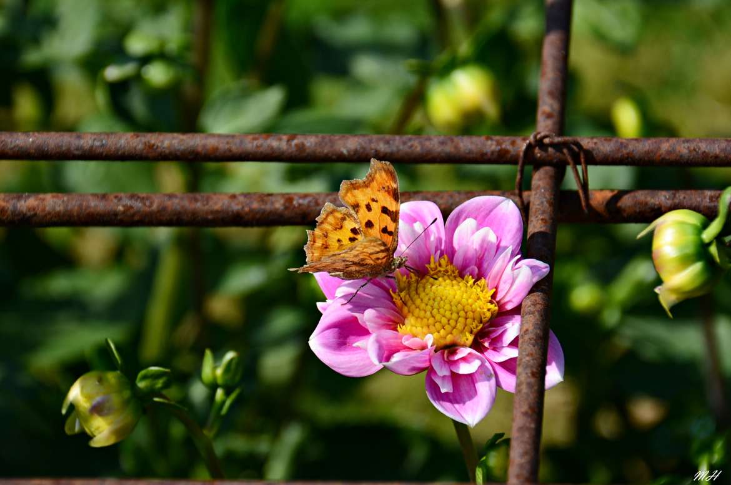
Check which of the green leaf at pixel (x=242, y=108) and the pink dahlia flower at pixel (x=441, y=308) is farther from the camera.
green leaf
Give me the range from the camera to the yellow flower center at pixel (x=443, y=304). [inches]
18.7
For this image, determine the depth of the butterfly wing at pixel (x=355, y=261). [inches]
17.9
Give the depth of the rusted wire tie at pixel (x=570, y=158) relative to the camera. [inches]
18.9
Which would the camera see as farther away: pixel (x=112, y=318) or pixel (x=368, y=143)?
pixel (x=112, y=318)
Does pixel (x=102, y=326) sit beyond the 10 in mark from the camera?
Yes
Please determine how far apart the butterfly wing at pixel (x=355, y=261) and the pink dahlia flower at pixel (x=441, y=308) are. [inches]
1.7
